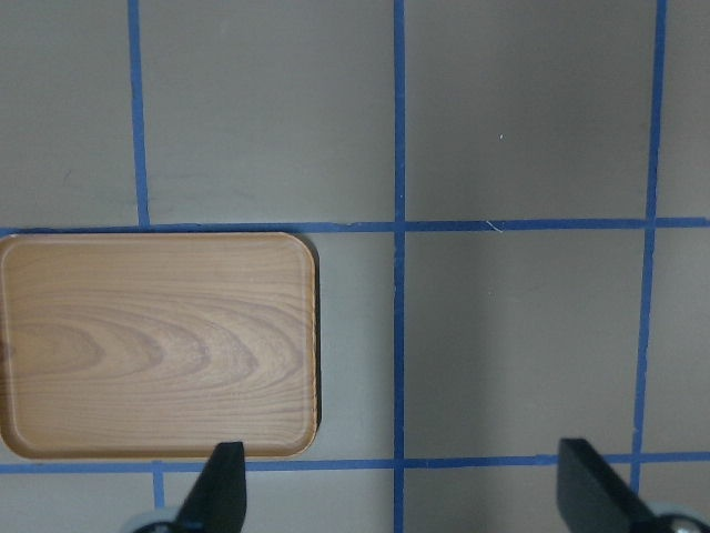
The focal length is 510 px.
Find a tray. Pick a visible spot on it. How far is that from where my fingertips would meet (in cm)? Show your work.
Where the fingertips would meet: at (397, 453), depth: about 16.0 cm
Tray: at (151, 344), depth: about 50.1 cm
Forward = object depth - fingertip depth = 50.1 - 16.0 = 34.1 cm
Right of the fingertips: about -21.3 cm
Down from the fingertips: about 1.7 cm
Total distance = sqrt(forward^2 + right^2 + down^2) = sqrt(34.1^2 + (-21.3)^2 + 1.7^2) = 40.2 cm
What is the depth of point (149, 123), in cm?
48.0
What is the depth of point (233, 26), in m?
0.471
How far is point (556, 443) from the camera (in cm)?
52.2
